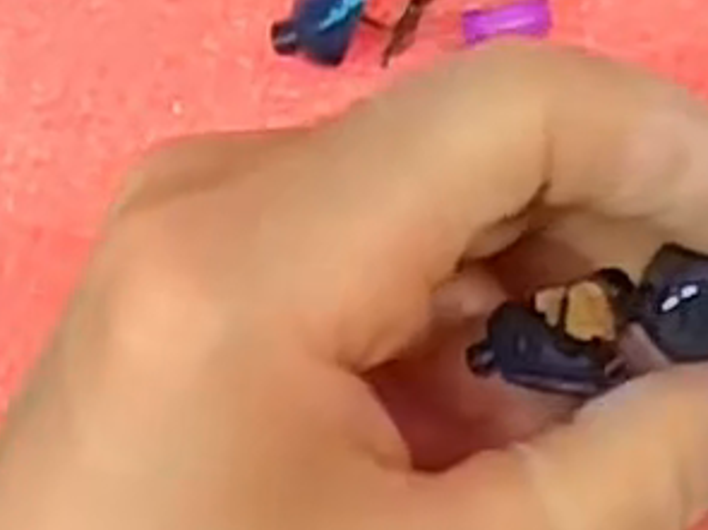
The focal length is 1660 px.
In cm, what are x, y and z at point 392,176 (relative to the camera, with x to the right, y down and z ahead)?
(0.4, -0.9, 16.5)

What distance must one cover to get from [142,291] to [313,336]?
1.7cm

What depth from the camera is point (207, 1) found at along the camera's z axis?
23.4cm

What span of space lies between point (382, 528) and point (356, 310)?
0.95 inches

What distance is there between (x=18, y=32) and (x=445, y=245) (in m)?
0.096

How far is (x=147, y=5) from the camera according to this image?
235 mm

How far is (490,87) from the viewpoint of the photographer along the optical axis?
16.9cm

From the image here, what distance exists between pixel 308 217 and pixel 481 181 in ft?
0.061

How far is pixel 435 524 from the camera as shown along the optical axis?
17.4 centimetres

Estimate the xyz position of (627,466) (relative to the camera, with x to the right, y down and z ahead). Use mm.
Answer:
(30, 22, 181)

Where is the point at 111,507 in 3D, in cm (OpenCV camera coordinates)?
(-2.4, 2.4, 16.7)

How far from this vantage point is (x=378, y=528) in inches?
6.76

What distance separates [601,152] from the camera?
0.174 metres

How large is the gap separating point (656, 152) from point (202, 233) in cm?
5.0

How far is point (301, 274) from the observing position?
6.34 inches

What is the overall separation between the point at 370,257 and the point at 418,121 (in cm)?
1.5

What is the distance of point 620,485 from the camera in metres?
0.181

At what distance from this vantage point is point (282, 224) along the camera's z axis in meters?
0.162
